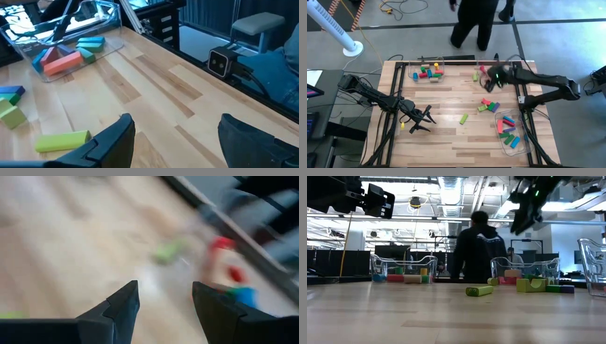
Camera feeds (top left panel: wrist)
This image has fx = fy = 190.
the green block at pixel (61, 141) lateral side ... Left
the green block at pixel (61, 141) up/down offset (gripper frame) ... Down by 110 mm
